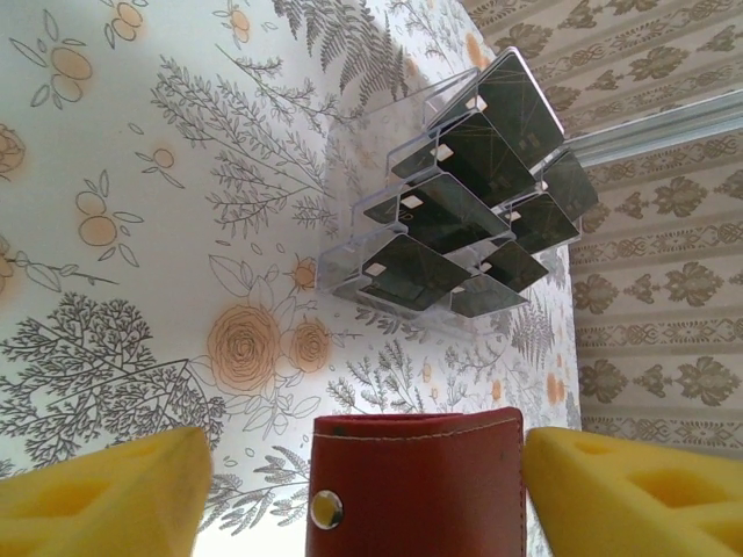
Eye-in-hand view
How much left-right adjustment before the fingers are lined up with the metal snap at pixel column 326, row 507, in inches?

0.5 in left, approximately.

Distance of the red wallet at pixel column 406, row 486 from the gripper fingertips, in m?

My estimate: 0.010 m.

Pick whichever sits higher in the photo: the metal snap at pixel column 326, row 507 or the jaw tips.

The jaw tips are higher in the photo.

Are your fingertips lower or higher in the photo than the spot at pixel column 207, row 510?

In the photo, the fingertips appear higher than the spot at pixel column 207, row 510.

